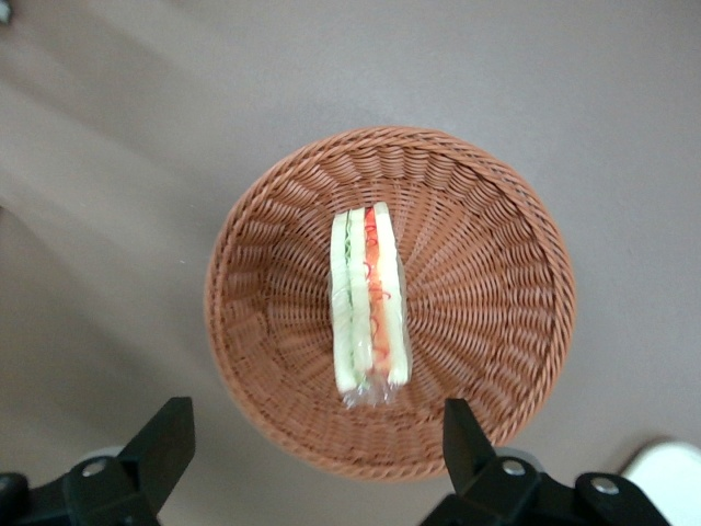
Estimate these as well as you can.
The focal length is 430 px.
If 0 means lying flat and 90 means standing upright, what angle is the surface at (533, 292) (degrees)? 61
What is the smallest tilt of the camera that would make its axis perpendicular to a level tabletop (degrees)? 10
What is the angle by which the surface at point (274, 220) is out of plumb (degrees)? 28
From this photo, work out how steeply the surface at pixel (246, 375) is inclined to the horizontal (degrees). 57
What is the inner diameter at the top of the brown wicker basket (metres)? 0.272
